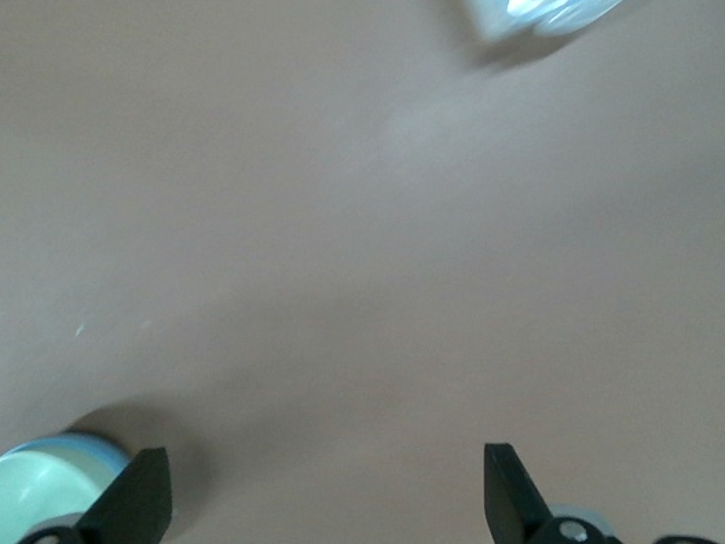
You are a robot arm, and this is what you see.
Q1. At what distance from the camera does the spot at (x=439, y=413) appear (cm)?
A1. 49.3

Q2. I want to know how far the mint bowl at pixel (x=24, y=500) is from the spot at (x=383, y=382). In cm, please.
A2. 31.9

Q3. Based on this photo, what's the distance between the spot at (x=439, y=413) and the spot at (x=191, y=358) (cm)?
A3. 23.2

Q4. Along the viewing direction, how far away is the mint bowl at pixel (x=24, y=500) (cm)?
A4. 44.7

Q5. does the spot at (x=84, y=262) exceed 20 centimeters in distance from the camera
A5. Yes

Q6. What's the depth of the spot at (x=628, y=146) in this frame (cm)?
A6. 47.1

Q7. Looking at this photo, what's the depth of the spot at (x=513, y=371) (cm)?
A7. 48.9

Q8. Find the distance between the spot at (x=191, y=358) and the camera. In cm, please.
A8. 48.4

